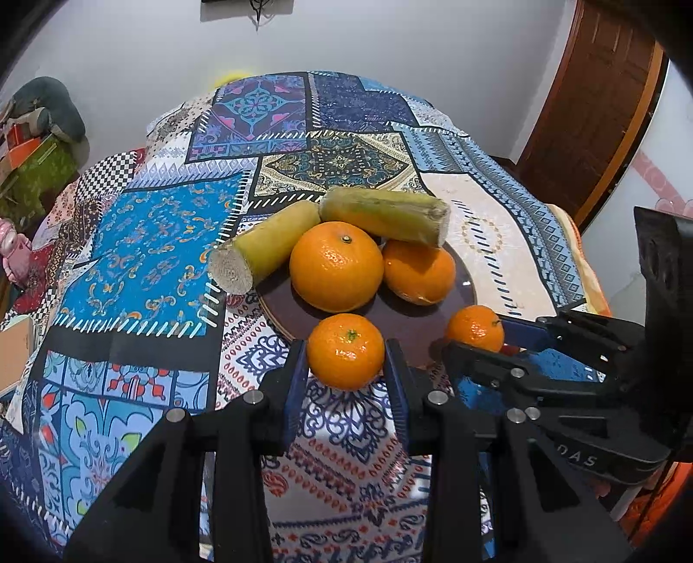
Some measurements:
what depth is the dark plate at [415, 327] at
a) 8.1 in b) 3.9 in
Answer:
a)
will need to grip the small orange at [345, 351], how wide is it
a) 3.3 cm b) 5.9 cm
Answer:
a)
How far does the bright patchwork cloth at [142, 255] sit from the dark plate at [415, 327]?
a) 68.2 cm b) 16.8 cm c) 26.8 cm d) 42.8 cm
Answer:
c)
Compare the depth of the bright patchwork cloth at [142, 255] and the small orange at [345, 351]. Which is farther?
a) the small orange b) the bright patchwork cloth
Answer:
b)
